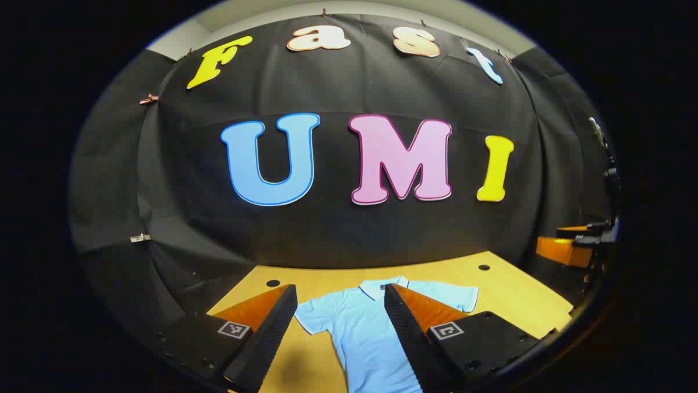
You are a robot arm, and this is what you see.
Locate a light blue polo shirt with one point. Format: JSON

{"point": [366, 333]}

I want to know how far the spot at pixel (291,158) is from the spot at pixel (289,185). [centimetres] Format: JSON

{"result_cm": 9}

